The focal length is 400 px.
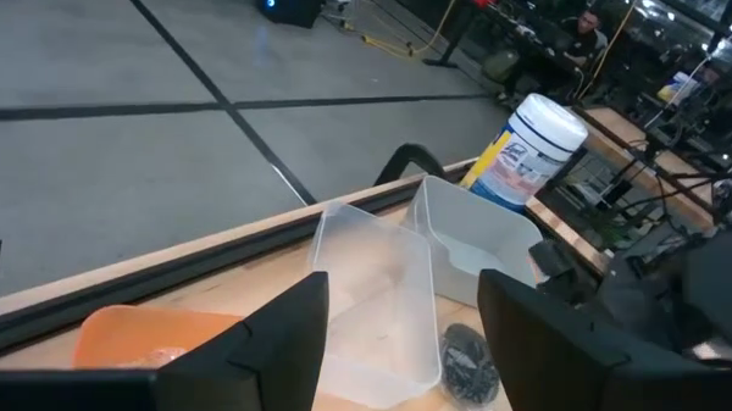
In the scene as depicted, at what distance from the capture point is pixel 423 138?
3.088 metres

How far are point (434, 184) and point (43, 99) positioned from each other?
1808 millimetres

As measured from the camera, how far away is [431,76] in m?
4.386

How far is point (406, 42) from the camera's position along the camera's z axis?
16.030ft

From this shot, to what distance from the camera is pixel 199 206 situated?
5.127 feet

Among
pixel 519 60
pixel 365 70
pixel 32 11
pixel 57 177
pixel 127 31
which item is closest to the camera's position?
pixel 57 177

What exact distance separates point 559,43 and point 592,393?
443.7cm

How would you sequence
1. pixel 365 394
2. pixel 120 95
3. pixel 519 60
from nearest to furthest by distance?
pixel 365 394 → pixel 120 95 → pixel 519 60

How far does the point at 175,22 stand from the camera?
2656 millimetres

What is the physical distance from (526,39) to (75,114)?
3.873 metres

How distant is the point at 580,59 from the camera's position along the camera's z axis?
143.65 inches

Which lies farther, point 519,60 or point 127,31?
point 519,60

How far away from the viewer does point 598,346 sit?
2.46 inches

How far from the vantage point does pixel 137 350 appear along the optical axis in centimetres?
24.5

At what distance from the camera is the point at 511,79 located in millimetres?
4425

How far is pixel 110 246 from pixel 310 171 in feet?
3.387

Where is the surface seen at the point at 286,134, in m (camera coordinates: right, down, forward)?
(-0.454, -0.402, 2.262)

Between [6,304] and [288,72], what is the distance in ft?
9.259

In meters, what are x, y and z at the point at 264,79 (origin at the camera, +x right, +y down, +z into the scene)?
(-0.675, -0.833, 2.639)

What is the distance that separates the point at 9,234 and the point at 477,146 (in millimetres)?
3145

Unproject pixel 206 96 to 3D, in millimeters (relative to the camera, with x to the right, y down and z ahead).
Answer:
(-871, -594, 2176)

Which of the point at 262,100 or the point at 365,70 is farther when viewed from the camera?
the point at 365,70
